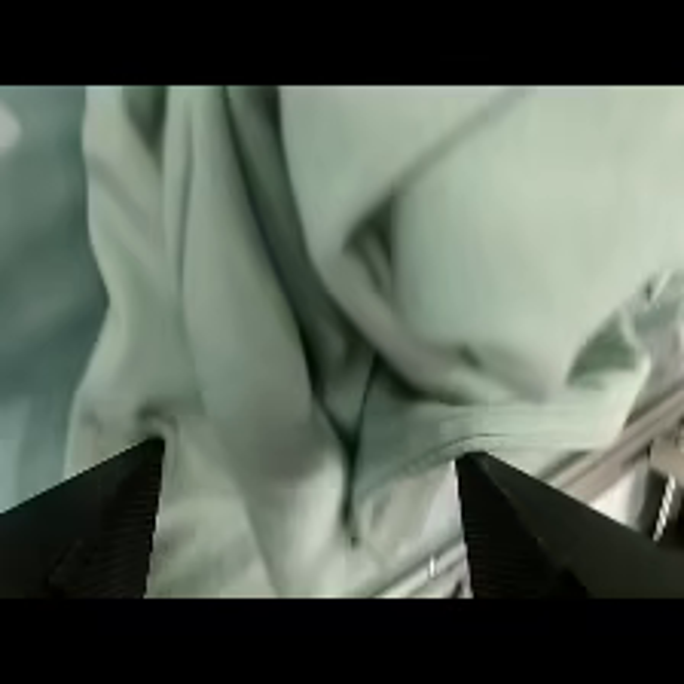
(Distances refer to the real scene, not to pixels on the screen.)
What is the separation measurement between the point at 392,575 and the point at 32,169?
212 millimetres

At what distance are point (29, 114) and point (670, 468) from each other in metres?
0.415

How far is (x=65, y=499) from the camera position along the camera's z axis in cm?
9.4

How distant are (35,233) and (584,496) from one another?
0.333 meters

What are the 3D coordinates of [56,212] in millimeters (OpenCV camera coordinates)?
(-52, -28, 146)

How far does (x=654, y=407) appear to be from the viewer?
0.463 meters

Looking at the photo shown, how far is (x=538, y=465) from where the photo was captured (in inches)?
14.12

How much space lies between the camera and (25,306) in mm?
150

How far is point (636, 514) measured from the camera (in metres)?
0.493

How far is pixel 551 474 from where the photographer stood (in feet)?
1.216

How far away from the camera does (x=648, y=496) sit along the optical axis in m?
0.492

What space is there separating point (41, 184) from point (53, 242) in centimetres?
1.2

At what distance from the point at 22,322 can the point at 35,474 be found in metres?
0.035

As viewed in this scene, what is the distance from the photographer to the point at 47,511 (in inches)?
3.55

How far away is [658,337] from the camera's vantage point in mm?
445

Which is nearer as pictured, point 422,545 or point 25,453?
point 25,453

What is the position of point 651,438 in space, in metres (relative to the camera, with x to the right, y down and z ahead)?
(0.199, 0.050, 0.439)

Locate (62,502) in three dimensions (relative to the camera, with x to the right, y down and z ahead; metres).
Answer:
(-0.032, 0.019, 0.093)

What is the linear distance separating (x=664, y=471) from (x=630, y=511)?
53mm
